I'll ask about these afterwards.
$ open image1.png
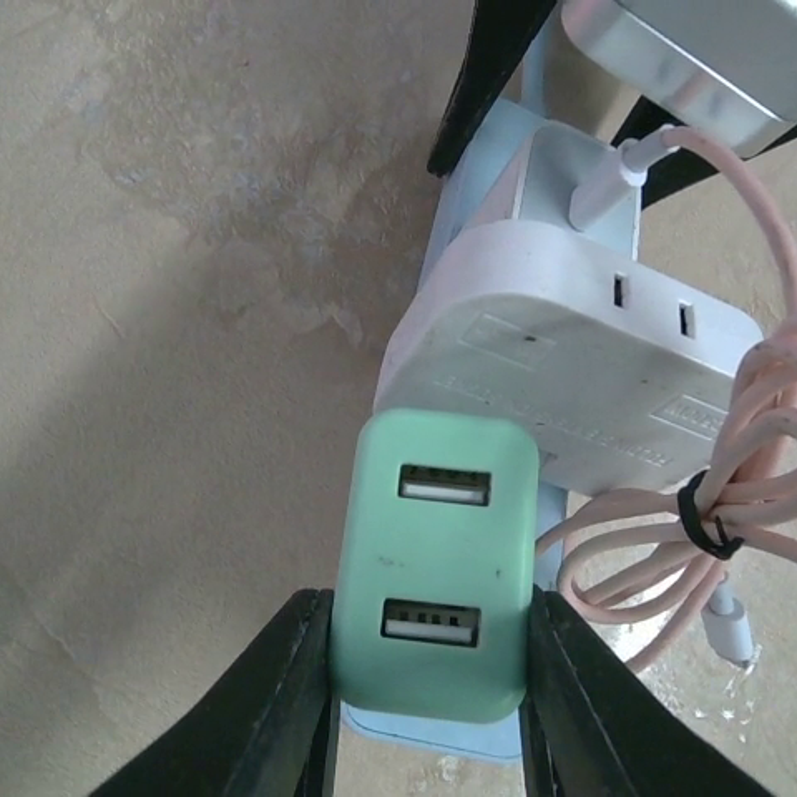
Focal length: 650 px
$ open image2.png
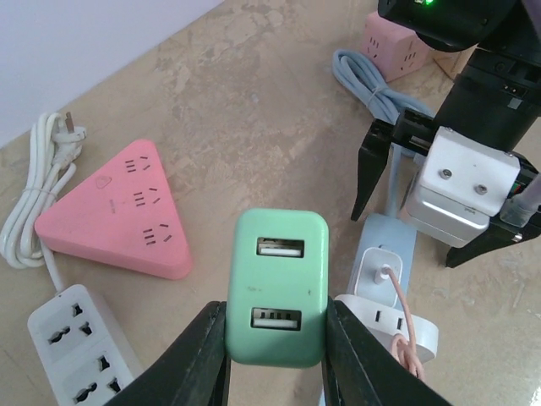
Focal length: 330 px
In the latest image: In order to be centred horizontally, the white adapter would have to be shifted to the right.
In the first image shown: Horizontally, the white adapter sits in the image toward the right.
